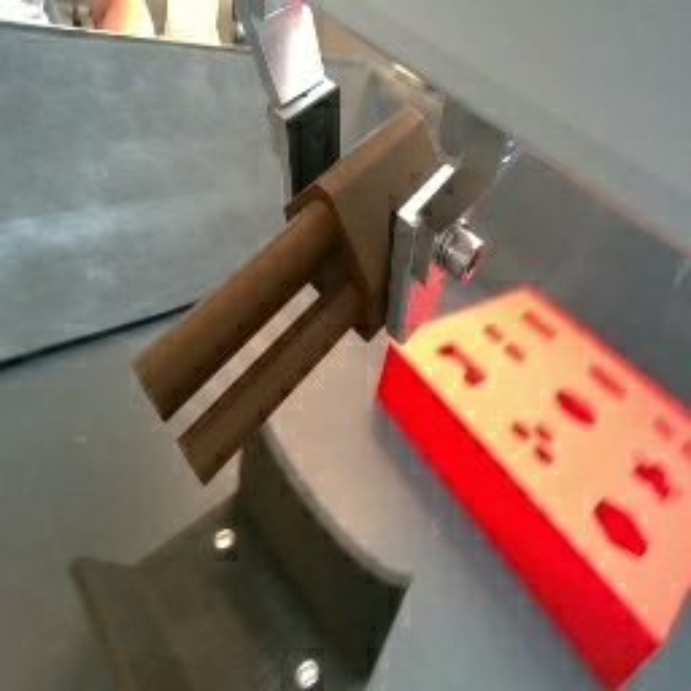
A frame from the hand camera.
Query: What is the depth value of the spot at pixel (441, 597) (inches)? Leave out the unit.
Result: 10.8
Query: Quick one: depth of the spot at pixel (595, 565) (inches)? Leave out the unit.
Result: 10.0
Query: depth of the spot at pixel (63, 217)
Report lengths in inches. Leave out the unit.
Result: 13.5
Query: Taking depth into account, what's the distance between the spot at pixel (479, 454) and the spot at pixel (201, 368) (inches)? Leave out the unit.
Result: 10.0
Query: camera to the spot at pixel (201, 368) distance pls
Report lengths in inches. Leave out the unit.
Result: 4.0
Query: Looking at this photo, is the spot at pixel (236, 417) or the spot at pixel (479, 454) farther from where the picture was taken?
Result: spot at pixel (479, 454)
